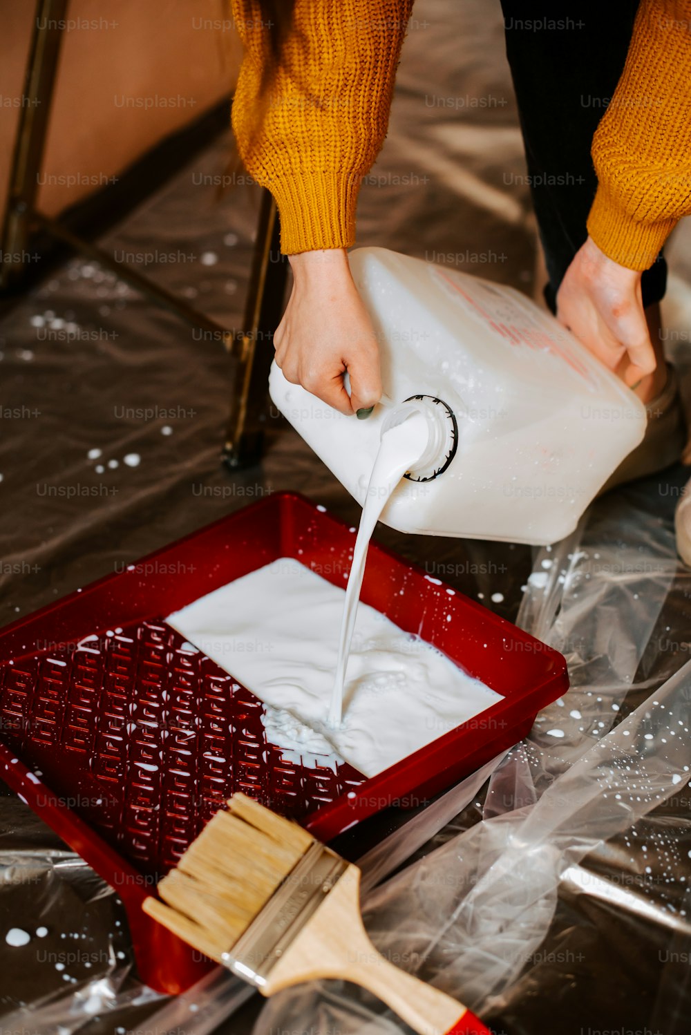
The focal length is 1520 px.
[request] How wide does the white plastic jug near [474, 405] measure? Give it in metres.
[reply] Approximately 0.170 metres.
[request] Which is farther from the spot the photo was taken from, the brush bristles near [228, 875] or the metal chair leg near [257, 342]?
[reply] The metal chair leg.
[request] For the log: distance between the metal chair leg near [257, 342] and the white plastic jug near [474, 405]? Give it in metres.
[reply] Approximately 0.366 metres.
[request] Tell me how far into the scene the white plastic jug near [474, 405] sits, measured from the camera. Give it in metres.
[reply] Approximately 0.961 metres.
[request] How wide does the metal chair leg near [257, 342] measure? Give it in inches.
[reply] Approximately 1.0 inches.
